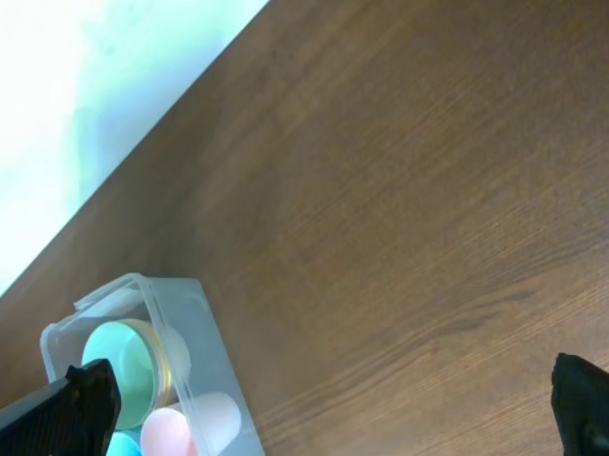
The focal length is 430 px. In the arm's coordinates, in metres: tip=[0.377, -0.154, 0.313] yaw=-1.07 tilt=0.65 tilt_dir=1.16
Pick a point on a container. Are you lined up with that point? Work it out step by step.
Container: pixel (164, 301)
Spot straight below the gripper: (479, 288)
Error right in the image ≈ -0.305 m
Error up in the image ≈ -0.020 m
Image right, in the arm's axes = (cos(yaw), sin(yaw)) = (cos(-1.07), sin(-1.07)) = (0.480, -0.877)
Image up, in the arm's axes = (-sin(yaw), cos(yaw)) = (0.877, 0.480)
Move = error right × image right + error up × image up = -0.305 × (0.480, -0.877) + (-0.020) × (0.877, 0.480) = (-0.164, 0.258) m
Goal = tip + move = (0.377, -0.154) + (-0.164, 0.258) = (0.213, 0.104) m
Length of the move = √((-0.164)² + 0.258²) = 0.306 m
Lined up (within 0.02 m)? 0.306 ≥ 0.02, so no
